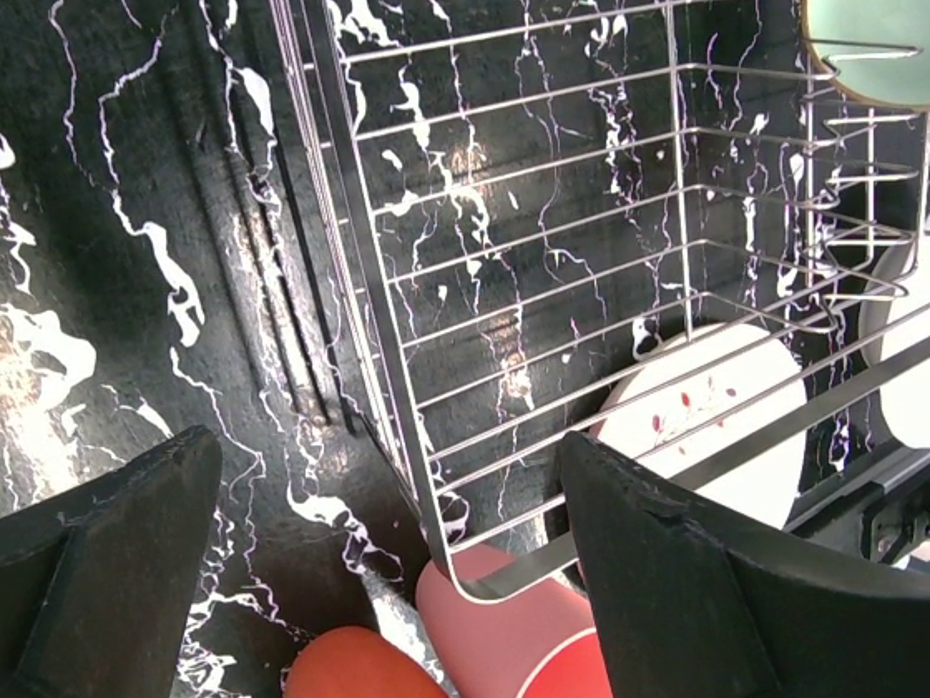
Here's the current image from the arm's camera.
### How far away from the viewer does the pale green bowl seen at (x=887, y=10) sit?
About 34.0 cm

### How far sideways must you move the gripper to be aligned with the salmon-pink cup seen at (x=522, y=660)?
Right 5.2 cm

### The gripper tips — how far from the white plate seen at (x=758, y=489)?
About 40.2 cm

